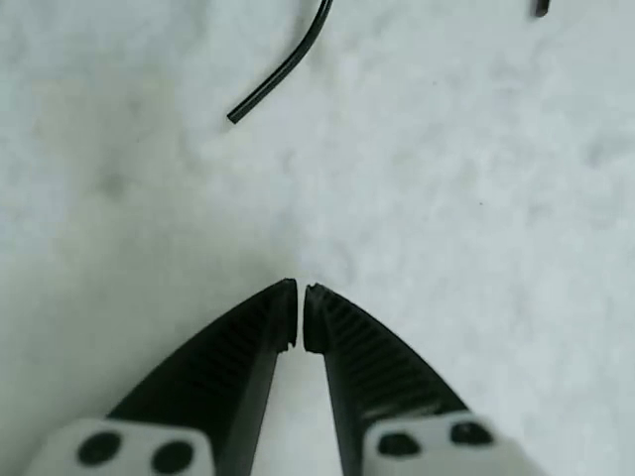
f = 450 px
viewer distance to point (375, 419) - 0.08m
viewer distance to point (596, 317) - 0.14m
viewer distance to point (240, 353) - 0.10m
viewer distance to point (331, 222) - 0.15m
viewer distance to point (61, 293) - 0.14m
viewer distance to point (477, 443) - 0.07m
